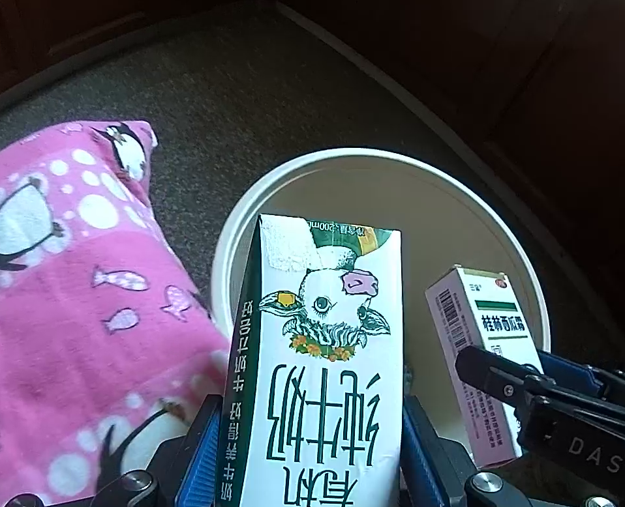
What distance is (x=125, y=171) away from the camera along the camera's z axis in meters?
0.24

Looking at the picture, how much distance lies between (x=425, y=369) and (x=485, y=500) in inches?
16.36

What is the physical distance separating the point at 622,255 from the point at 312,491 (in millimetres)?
974

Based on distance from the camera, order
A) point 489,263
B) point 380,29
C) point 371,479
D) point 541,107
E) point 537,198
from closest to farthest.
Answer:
1. point 371,479
2. point 489,263
3. point 541,107
4. point 537,198
5. point 380,29

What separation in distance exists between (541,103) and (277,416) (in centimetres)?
91.7

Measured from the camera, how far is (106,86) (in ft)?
3.15

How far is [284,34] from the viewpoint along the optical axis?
1203mm

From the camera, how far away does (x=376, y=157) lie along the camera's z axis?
1.103 feet

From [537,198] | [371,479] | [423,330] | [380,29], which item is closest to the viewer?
[371,479]

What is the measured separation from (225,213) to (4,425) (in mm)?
724

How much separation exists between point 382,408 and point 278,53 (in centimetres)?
124.1

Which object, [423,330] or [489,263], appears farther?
[423,330]

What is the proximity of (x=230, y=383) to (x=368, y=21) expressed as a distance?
1156 millimetres

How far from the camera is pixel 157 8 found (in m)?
0.98

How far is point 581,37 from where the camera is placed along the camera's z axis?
584 millimetres

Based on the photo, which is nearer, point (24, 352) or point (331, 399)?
point (331, 399)

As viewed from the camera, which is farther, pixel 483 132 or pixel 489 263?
pixel 483 132

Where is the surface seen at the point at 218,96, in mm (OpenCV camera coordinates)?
(-244, -423, 998)

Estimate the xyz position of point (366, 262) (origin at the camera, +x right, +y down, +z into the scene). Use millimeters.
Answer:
(16, 3, 119)

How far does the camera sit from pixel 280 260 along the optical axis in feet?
0.38

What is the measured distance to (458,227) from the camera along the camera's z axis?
1.189 feet

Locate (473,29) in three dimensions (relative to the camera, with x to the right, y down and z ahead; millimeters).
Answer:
(365, -533, 779)

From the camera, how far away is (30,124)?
0.86 metres
